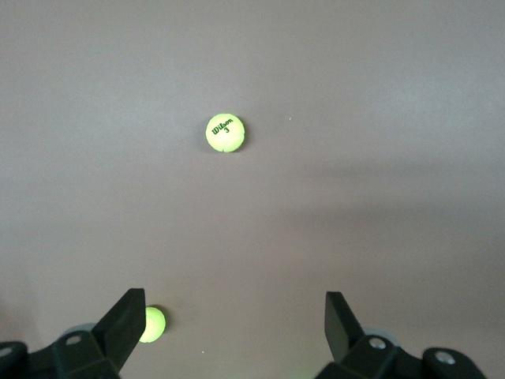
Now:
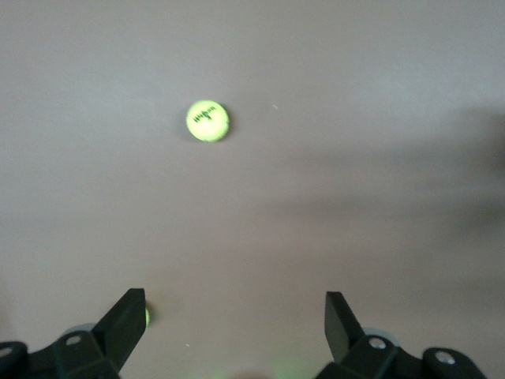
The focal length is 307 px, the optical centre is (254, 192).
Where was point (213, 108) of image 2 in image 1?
[231, 121]
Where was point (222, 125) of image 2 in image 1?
[239, 136]
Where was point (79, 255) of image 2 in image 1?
[100, 261]
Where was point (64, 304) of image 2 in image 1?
[85, 308]
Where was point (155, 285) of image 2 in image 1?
[171, 292]
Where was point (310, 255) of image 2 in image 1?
[325, 264]
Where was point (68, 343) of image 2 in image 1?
on the gripper
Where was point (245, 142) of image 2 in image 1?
[260, 153]
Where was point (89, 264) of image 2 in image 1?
[110, 270]
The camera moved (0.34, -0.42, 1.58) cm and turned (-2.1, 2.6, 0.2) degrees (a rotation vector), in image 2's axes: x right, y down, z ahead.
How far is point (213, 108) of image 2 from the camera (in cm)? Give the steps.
Match in image 1: (231, 121)
Lens distortion: small
With the camera's turn undone = (231, 121) rotated by (2.1, -2.6, -0.2) degrees = (216, 109)
Parallax in x = 216 − 213 = 3 px, too small to triangulate
Depth by eye ≈ 50.5 cm
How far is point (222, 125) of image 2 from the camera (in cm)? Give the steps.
Match in image 1: (239, 136)
Lens distortion: small
With the camera's turn undone = (239, 136) rotated by (2.1, -2.6, -0.2) degrees = (225, 124)
Parallax in x = 225 − 222 = 3 px, too small to triangulate
Depth by eye ≈ 51.3 cm
